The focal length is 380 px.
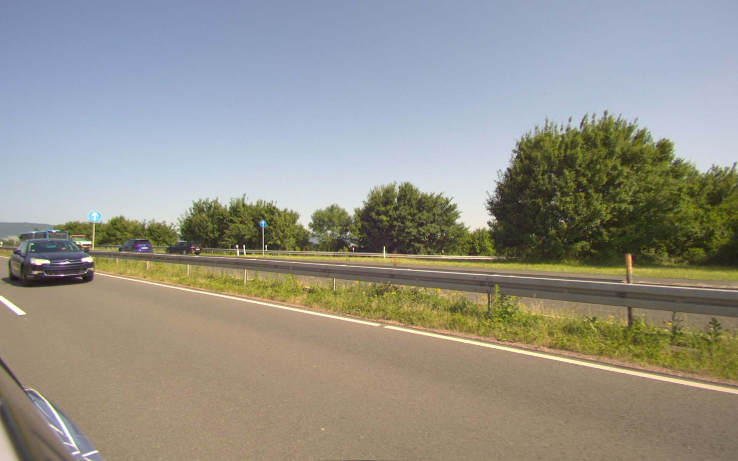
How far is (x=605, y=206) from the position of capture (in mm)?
23325

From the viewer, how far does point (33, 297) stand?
9.84 meters

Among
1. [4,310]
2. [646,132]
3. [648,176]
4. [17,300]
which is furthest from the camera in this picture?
[646,132]

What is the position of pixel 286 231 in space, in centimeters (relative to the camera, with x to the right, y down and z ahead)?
(-949, 33, 4740)

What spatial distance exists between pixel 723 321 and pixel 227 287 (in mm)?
10529

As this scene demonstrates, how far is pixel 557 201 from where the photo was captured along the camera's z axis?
85.1ft

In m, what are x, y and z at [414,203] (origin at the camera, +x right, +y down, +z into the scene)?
(6.01, -2.99, 44.83)

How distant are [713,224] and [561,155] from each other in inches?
491

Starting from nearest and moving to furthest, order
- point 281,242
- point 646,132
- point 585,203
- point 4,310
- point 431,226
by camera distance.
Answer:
point 4,310
point 585,203
point 646,132
point 431,226
point 281,242

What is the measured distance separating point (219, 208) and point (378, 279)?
163 feet

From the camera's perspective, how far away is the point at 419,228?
146ft

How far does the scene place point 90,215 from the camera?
2396 cm

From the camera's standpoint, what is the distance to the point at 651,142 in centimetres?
2882

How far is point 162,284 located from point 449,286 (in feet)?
31.9

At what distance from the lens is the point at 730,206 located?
28737 millimetres

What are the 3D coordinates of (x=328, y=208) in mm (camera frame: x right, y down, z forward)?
(-4430, -2554, 48661)

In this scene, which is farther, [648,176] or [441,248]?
[441,248]

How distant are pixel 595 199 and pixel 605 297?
26.2 metres

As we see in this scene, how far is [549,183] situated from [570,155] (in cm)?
207

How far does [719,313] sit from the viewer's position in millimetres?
4575

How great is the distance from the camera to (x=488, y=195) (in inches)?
1179

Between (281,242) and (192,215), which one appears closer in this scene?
(281,242)
